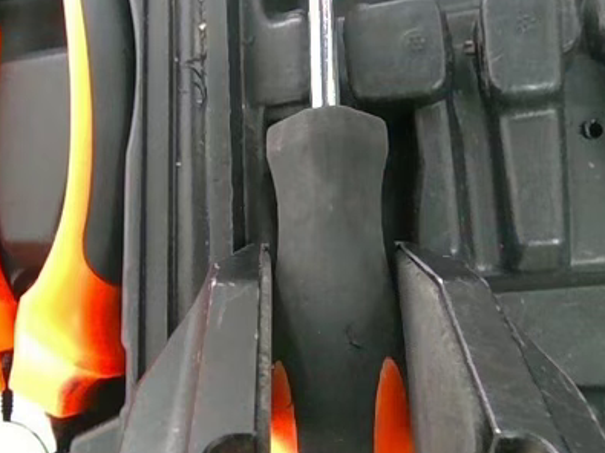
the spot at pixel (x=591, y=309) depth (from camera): 4.0 in.
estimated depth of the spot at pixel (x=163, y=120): 4.2 in.
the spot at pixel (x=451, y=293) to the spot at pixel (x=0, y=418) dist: 3.3 in.
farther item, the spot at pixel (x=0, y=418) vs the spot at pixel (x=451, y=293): The spot at pixel (x=0, y=418).
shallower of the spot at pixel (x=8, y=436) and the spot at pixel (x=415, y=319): The spot at pixel (x=415, y=319).
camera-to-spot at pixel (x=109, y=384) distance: 4.4 in.
